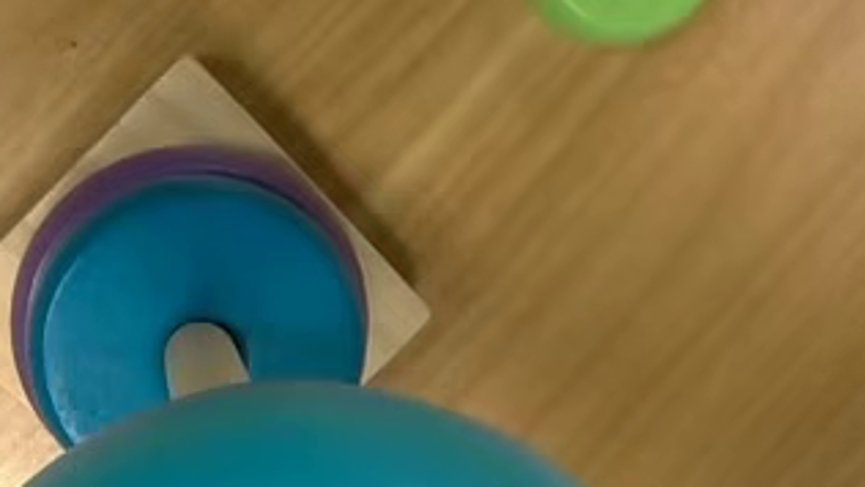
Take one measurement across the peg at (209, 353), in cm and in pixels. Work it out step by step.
Physical span: about 1.4 cm
Edge pixels: (165, 365), (237, 347)
Apparent span = sqrt((237 - 165)^2 + (365 - 347)^2) = 74 px
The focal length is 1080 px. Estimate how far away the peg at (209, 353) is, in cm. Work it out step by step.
Distance from the camera = focal length * physical span / apparent span = 1080 * 1.4 / 74 = 20.4 cm
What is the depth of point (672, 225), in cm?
28.3
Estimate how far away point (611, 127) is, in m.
0.273
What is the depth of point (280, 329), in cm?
21.1
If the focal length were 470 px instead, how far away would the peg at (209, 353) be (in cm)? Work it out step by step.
Distance from the camera = focal length * physical span / apparent span = 470 * 1.4 / 74 = 8.9 cm
